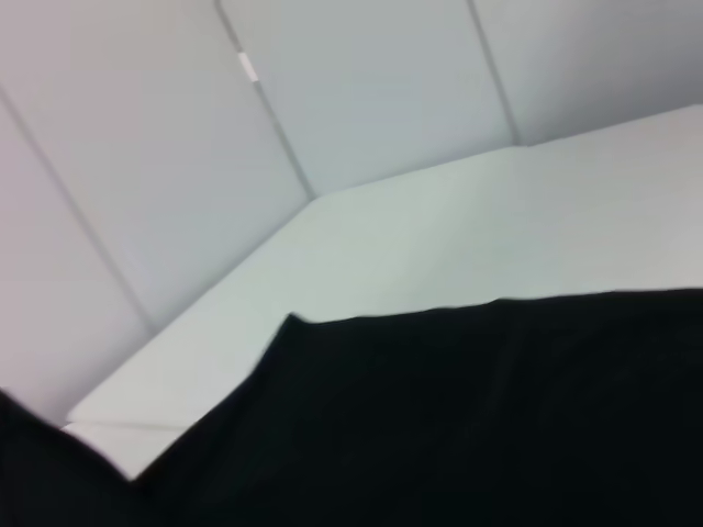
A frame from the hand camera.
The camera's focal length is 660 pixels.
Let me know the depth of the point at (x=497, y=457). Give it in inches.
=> Around 17.2 inches.
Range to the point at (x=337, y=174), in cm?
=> Depth: 117.3 centimetres.
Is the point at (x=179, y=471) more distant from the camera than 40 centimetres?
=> yep
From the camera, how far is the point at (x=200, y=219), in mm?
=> 1057 millimetres or so.
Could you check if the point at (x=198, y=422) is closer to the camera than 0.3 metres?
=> nope
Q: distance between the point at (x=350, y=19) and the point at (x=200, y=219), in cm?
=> Around 38.3 centimetres, point to point.
